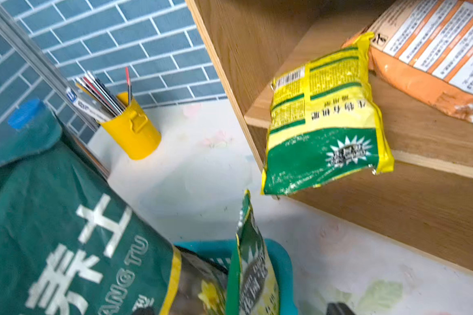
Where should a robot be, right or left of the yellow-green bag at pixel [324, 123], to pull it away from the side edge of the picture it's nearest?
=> left
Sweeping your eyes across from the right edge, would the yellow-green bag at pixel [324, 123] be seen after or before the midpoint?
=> before
